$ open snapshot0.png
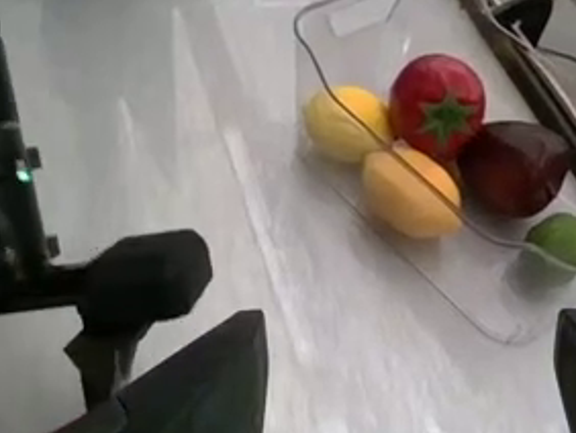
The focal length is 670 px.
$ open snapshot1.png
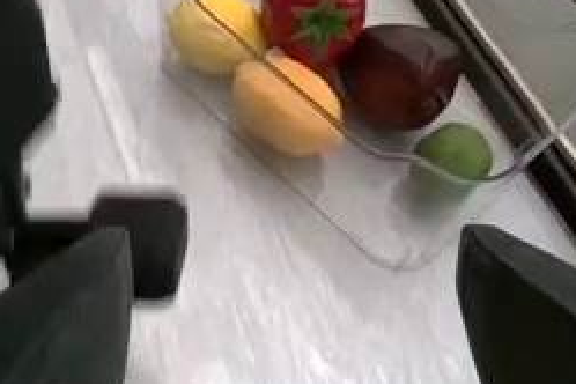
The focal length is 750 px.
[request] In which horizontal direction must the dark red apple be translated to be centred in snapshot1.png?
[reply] Left
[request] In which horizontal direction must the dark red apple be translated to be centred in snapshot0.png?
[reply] Left
